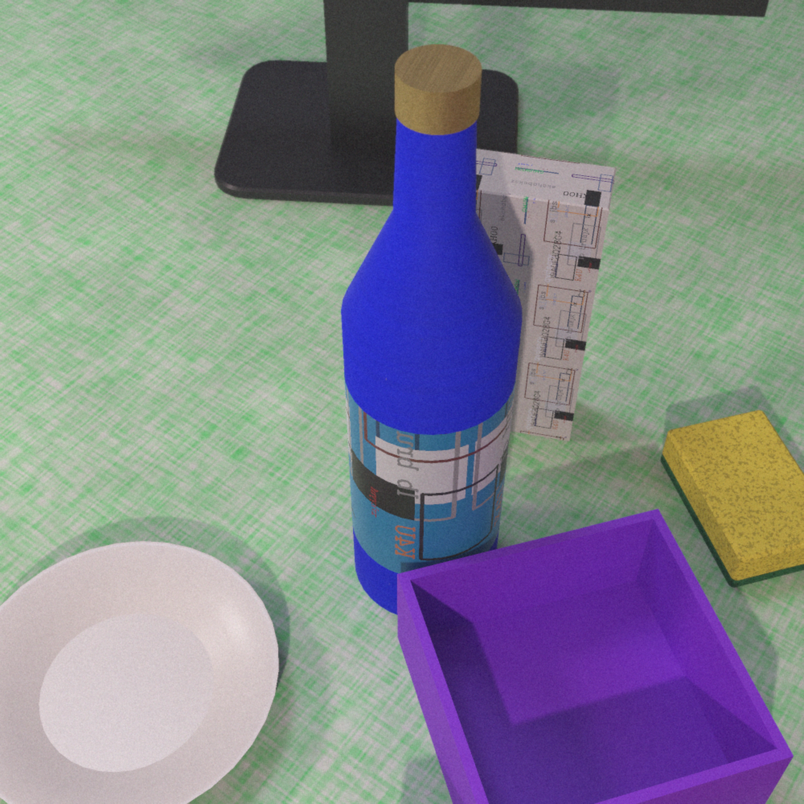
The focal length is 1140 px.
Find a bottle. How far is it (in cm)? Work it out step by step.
Pixel: (429, 343)
Edges: (342, 333), (521, 324)
Span in pixels = √((521 − 342)² + (333 − 324)²) = 179 px
True span ≈ 7.3 cm
Distance from the camera = focal length × true span / span in pixels = 1140 × 7.3 / 179 = 46.5 cm
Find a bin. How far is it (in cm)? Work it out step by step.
Pixel: (584, 675)
Edges: (427, 727), (735, 650)
Span in pixels = √((735 − 427)² + (727 − 650)²) = 317 px
True span ≈ 14.6 cm
Distance from the camera = focal length × true span / span in pixels = 1140 × 14.6 / 317 = 52.5 cm
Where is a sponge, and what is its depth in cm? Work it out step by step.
Pixel: (740, 494)
Edges: (706, 421), (790, 573)
Span in pixels = √((790 − 706)² + (573 − 421)²) = 174 px
True span ≈ 9.4 cm
Distance from the camera = focal length × true span / span in pixels = 1140 × 9.4 / 174 = 61.6 cm
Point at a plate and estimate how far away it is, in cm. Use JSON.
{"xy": [131, 677], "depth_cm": 56.6}
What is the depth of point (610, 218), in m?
0.807
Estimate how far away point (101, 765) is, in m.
0.535
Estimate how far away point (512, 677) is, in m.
0.567
